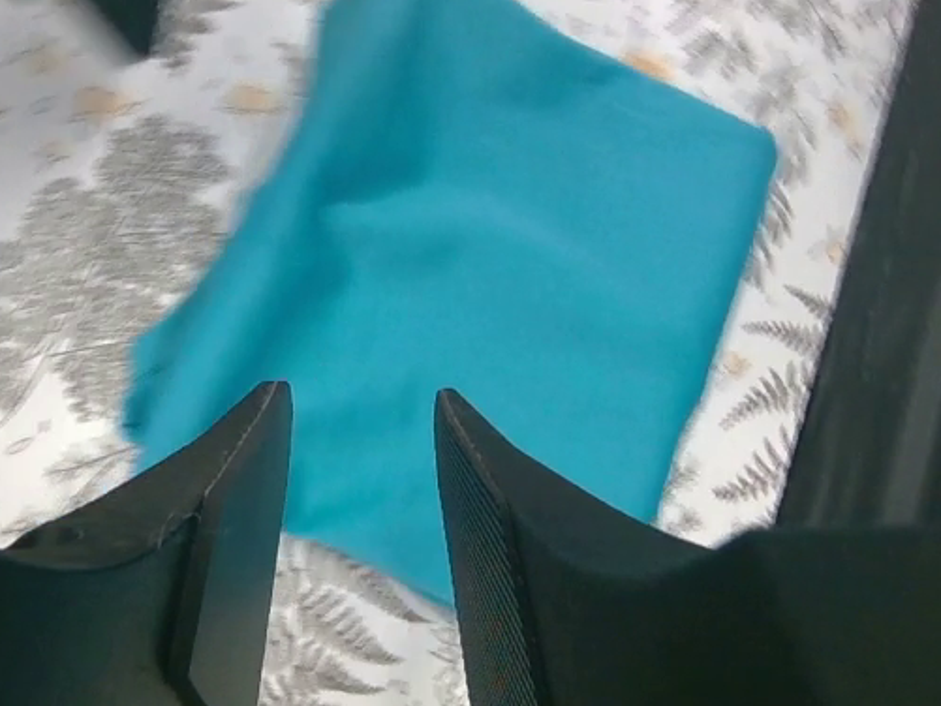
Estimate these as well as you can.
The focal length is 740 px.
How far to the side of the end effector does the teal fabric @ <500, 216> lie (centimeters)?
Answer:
5.1cm right
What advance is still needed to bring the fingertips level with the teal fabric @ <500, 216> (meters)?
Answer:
0.117m
